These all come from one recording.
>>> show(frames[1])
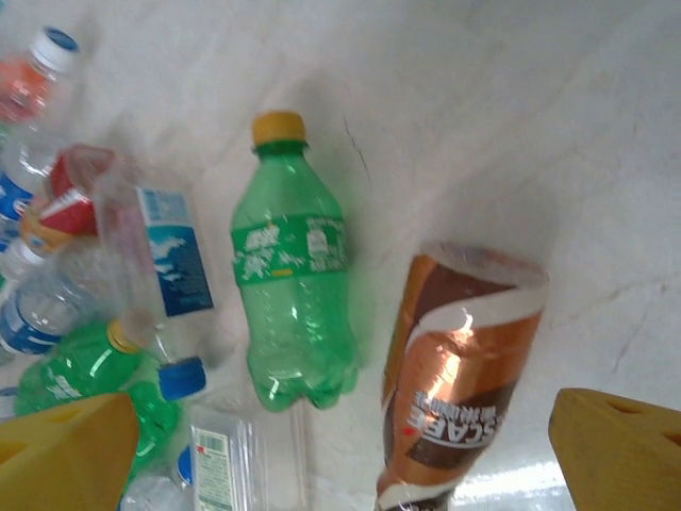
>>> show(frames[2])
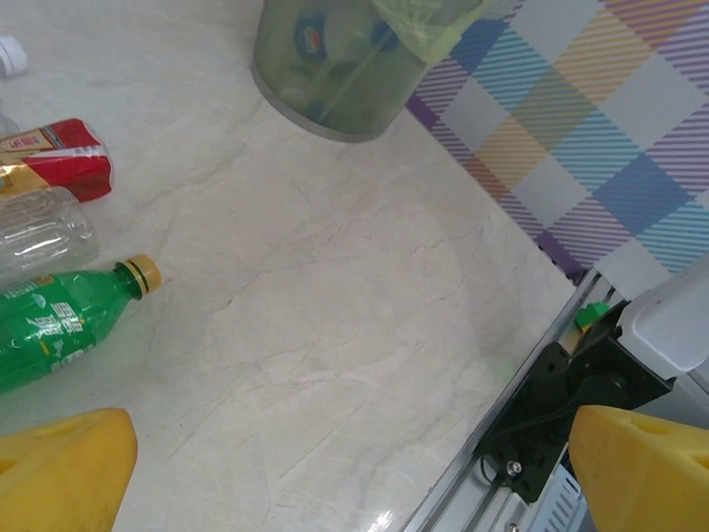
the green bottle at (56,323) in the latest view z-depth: 26.6 cm
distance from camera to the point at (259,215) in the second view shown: 45.2 cm
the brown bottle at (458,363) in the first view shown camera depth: 16.2 cm
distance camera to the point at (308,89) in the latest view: 51.8 cm
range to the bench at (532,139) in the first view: 20.1 cm
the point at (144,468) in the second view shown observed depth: 29.3 cm
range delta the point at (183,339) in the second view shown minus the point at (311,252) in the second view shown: -10.6 cm
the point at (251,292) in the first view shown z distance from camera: 21.4 cm
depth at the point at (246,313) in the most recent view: 38.7 cm
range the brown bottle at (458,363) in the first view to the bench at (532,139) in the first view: 11.5 cm
